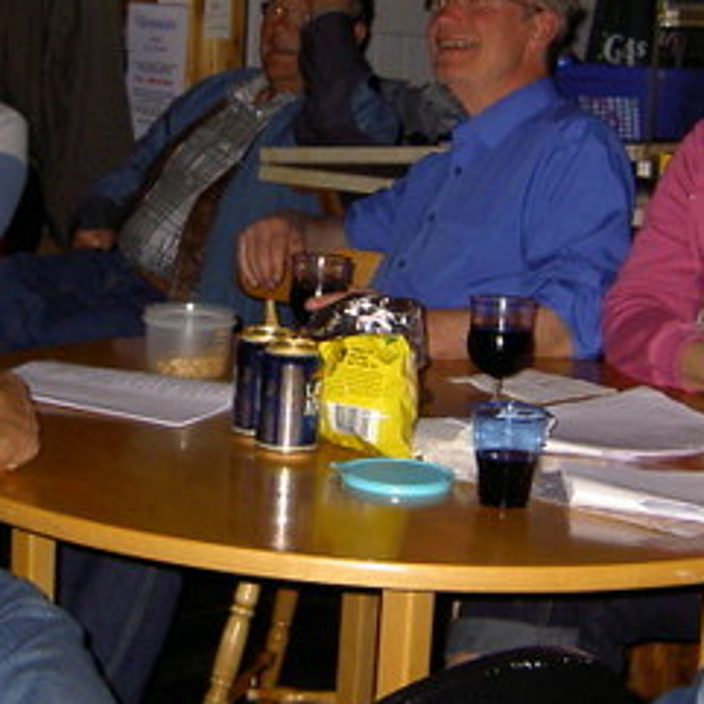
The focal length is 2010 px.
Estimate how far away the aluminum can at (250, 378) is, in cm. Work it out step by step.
Edge pixels: (263, 321), (235, 429)
Actual size ≈ 13.0 cm
Size in the image = √((263 - 235)² + (429 - 321)²) = 112 px
Distance = focal length × actual size / size in the image = 2010 × 13.0 / 112 = 233.3 cm
